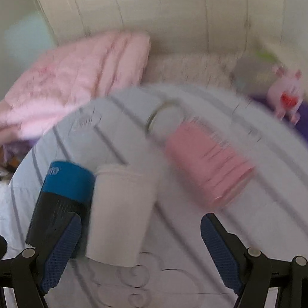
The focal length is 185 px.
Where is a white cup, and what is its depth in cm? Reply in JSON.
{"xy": [118, 213], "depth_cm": 16.1}
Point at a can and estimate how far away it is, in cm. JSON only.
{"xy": [59, 198], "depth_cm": 18.2}
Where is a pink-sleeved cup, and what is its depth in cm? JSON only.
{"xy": [199, 157], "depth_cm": 17.3}
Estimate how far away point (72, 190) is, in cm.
19.2
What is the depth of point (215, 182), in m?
0.16
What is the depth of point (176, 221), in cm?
20.0
